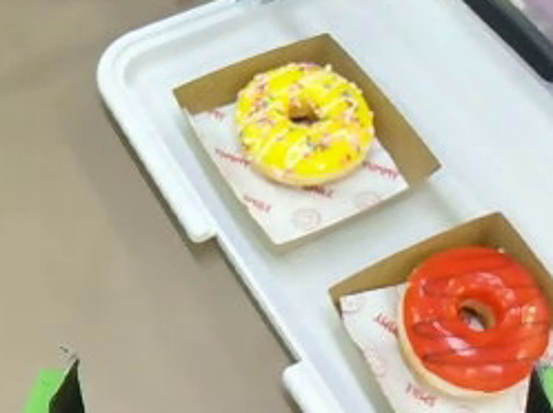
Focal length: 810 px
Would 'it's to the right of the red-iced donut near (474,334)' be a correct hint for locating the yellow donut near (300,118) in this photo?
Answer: No
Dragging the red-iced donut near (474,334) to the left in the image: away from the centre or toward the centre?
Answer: Toward the centre
